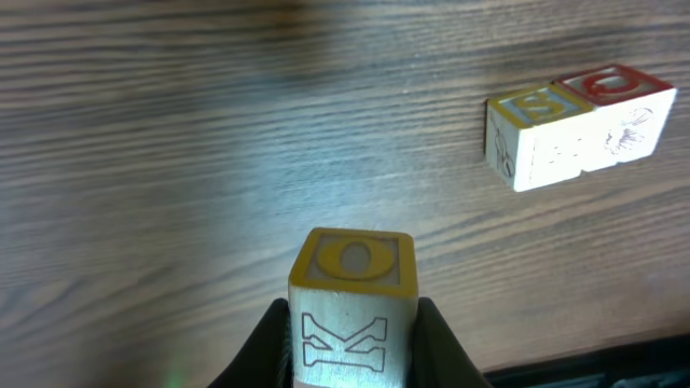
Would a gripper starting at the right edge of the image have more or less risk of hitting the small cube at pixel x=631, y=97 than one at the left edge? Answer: More.
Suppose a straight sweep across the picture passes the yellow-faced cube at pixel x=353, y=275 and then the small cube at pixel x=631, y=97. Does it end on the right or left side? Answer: Right.
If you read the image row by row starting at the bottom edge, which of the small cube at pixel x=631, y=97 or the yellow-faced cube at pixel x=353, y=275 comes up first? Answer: The yellow-faced cube.
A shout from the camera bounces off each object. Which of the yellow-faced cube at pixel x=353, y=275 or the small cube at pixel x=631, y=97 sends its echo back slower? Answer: The small cube.
